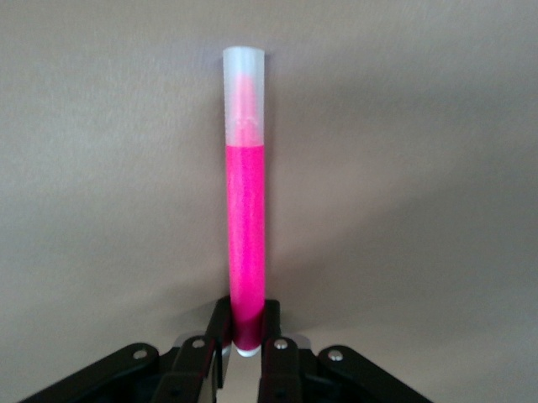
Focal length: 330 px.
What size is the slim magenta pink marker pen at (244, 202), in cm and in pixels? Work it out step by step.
Real span ≈ 12.6 cm
Opposite edges: (243, 47), (245, 356)
Span in the image = √((245 − 243)² + (356 − 47)²) = 309 px
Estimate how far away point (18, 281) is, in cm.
15.0
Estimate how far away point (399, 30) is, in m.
0.119
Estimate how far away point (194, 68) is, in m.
0.123
